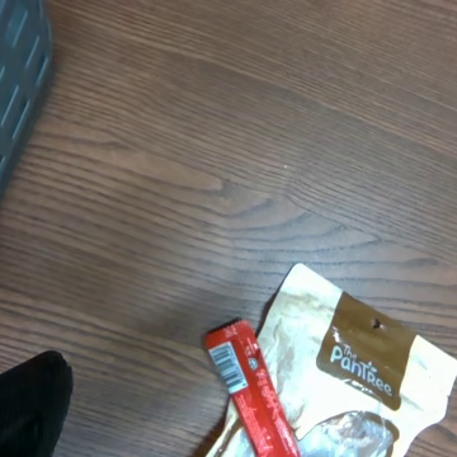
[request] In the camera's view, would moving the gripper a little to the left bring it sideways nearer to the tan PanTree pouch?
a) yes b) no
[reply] b)
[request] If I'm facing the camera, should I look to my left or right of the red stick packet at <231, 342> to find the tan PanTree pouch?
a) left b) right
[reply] a)
